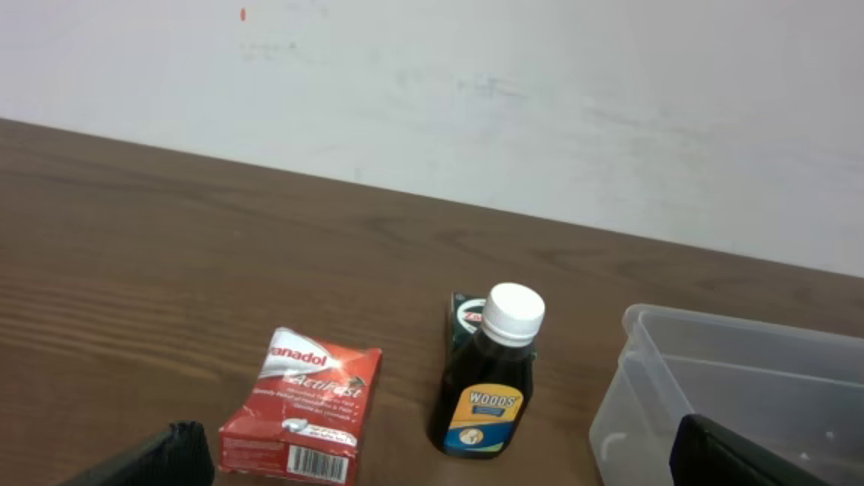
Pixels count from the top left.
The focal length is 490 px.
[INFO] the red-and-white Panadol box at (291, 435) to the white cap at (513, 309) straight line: 12.9 cm
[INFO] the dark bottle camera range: 25.8 cm
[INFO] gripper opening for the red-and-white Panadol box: 6.1 cm
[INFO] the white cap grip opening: 2.9 cm
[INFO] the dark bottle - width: 4.7 cm
